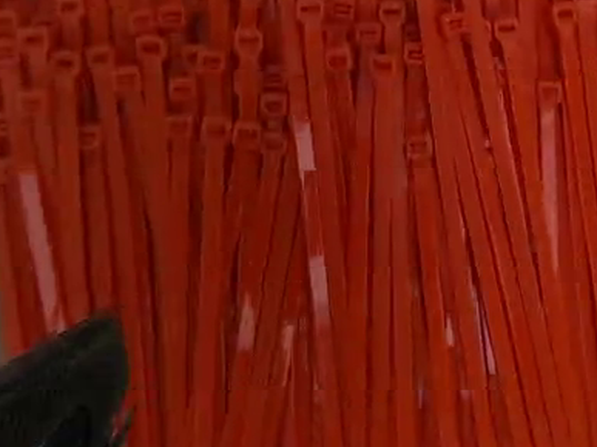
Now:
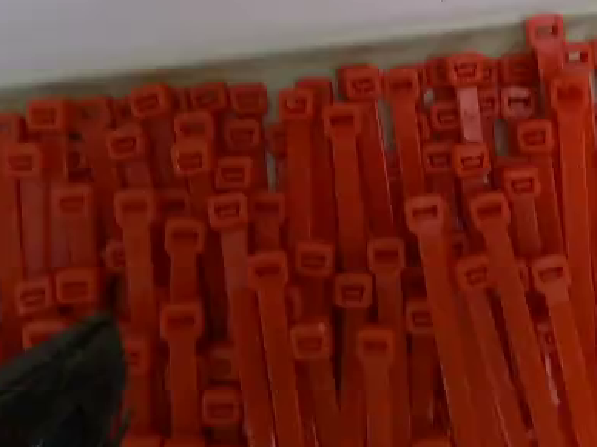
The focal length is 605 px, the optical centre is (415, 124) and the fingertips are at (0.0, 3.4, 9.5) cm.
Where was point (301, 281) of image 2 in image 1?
[333, 21]
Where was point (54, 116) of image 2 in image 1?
out of view
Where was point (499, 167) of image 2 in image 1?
out of view
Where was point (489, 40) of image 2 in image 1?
out of view
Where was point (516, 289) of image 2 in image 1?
[482, 37]
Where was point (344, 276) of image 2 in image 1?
[362, 24]
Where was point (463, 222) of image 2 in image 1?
out of view
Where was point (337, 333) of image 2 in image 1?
[356, 60]
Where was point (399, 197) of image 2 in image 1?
out of view
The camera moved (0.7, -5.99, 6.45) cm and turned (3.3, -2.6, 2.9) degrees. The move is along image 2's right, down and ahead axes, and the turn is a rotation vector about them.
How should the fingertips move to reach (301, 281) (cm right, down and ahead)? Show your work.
Same point in image 1: (333, 21)
Lens distortion: small
Corrected for the turn = (333, 21) rotated by (-3.3, 2.6, -2.9) degrees = (357, 61)
Parallax in y = 61 - 281 = -220 px
Pixels from centre = 61 - 124 = -63 px
Depth = (focal length * move down - pixels from centre * move ahead) / parallax = (605 * (-5.99) - (-63) * 6.45) / (-220) = (-3623.95 - (-406.35)) / (-220) = -3217.6 / (-220) = 14.6 cm
Right of the camera = (x - centre x) * depth / focal length = (301 - 415) * 14.6 / 605 = -2.8 cm
Down from the camera = (y - centre y) * depth / focal length = (281 - 124) * 14.6 / 605 = 3.8 cm
From the fingertips = (right, down, depth) - fingertips = (-2.8, 3.8, 14.6) - (0.0, 3.4, 9.5) = (-2.8, 0.4, 5.1) cm
If I closed now, would that point be between the fingertips? no
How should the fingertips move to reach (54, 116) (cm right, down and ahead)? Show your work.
Same point in image 1: out of view, so can't triangulate
Depth ≈ 14.7 cm
Right of the camera = (x - centre x) * depth / focal length = (54 - 415) * 14.7 / 605 = -8.8 cm
Down from the camera = (y - centre y) * depth / focal length = (116 - 124) * 14.7 / 605 = -0.2 cm
From the fingertips = (right, down, depth) - fingertips = (-8.8, -0.2, 14.7) - (0.0, 3.4, 9.5) = (-8.8, -3.6, 5.2) cm
If I closed now, would that point be between the fingertips? no
